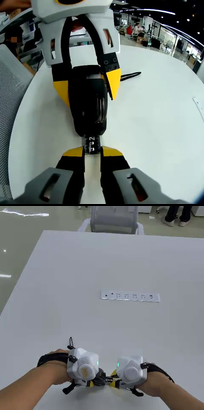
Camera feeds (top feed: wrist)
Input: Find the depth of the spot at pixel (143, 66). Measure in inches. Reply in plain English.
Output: The camera is 11.5 in from the spot at pixel (143, 66).
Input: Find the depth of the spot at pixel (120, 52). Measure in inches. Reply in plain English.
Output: The camera is 14.3 in from the spot at pixel (120, 52).
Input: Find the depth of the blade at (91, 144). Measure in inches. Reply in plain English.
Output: The camera is 4.4 in from the blade at (91, 144).
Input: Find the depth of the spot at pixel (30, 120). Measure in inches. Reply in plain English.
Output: The camera is 5.4 in from the spot at pixel (30, 120).
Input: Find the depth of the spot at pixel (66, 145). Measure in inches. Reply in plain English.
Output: The camera is 4.7 in from the spot at pixel (66, 145).
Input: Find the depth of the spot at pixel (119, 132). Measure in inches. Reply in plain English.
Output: The camera is 5.5 in from the spot at pixel (119, 132).
